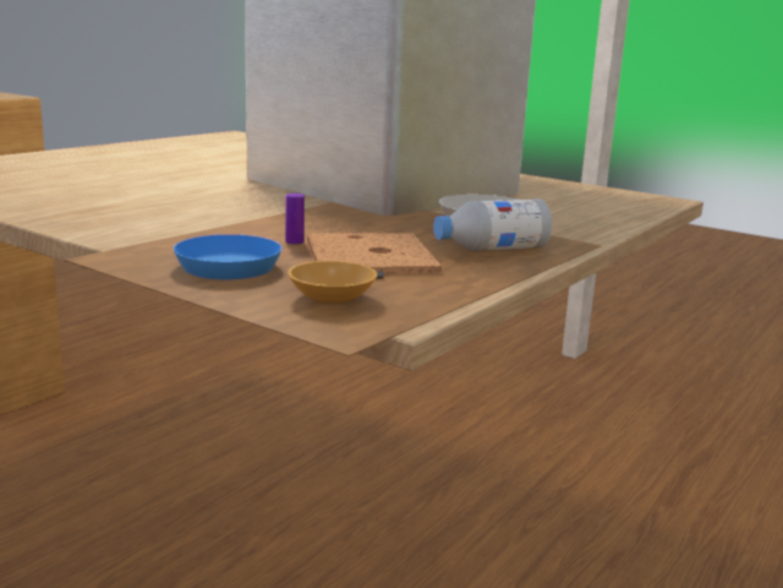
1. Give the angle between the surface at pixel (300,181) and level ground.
Approximately 90 deg.
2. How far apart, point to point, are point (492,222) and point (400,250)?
Approximately 12.3 cm.
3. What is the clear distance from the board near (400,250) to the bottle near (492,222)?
Approximately 1.9 cm.
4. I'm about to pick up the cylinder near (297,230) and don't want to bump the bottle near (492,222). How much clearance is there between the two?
Approximately 16.8 cm.
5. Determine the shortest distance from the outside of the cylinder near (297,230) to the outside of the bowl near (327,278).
Approximately 17.1 cm.
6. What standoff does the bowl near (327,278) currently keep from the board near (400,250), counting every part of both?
Approximately 3.8 cm.
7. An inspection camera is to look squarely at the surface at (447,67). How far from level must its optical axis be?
Approximately 0 deg.
